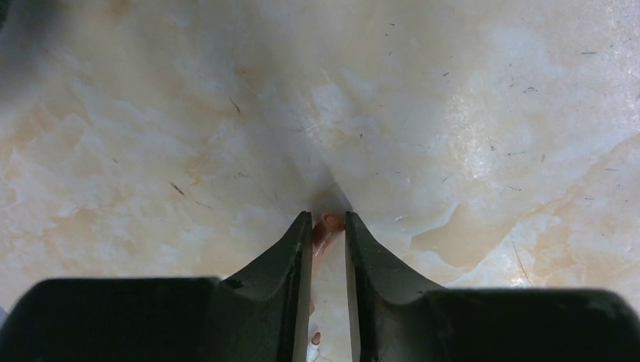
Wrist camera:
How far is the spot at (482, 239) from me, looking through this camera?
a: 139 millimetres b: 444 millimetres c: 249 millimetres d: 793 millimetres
a
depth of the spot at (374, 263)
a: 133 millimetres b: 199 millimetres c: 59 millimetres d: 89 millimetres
d
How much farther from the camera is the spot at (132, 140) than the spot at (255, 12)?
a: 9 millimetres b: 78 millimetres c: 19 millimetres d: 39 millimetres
d
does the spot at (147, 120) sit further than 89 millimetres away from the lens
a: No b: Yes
b
